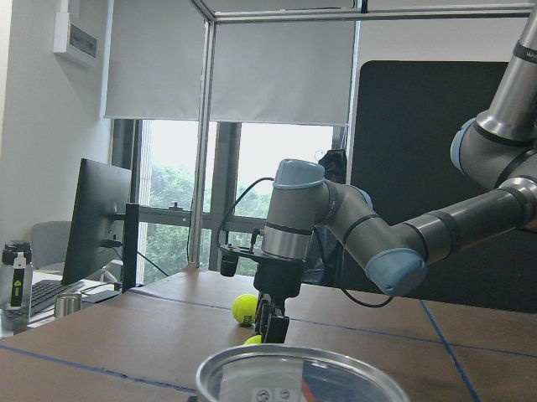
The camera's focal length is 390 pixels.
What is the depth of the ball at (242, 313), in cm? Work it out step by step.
True size ~ 7.0 cm
Endpoints: (241, 326), (246, 294)
Apparent size = sqrt((246 - 241)**2 + (326 - 294)**2) = 32 px
Depth = focal length * true size / apparent size = 390 * 7.0 / 32 = 85.3 cm
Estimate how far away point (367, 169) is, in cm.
223.2
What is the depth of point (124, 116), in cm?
279.1
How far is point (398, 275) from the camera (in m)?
0.541
